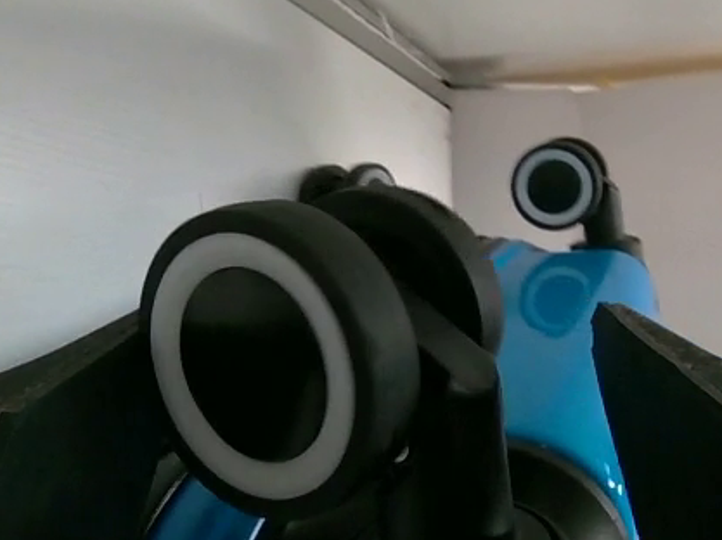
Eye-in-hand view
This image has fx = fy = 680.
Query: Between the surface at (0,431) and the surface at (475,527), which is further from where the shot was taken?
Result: the surface at (475,527)
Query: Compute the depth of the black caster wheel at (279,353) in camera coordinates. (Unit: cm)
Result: 10.5 cm
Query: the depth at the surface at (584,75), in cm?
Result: 79.5 cm
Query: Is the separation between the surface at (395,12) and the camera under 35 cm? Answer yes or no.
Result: no
